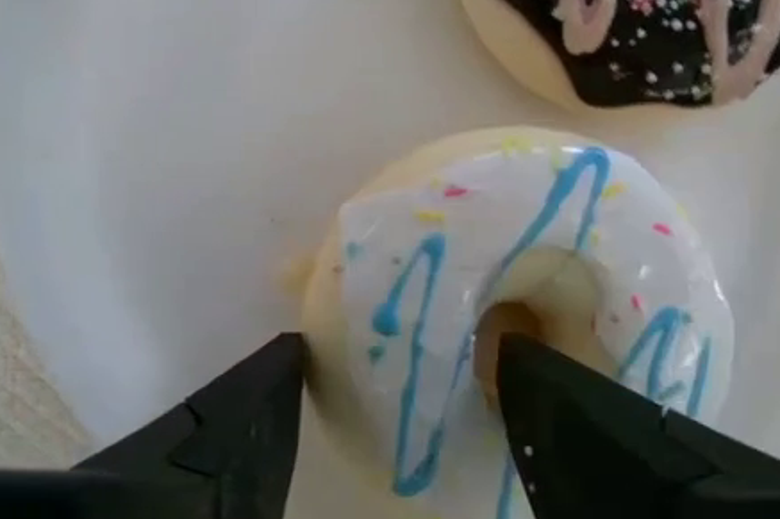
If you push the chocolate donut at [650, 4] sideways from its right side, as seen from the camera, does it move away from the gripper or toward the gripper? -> toward the gripper
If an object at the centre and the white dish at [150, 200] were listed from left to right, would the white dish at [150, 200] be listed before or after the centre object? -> before
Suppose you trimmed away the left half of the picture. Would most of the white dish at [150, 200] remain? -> no
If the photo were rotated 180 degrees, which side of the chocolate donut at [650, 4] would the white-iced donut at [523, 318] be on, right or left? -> right
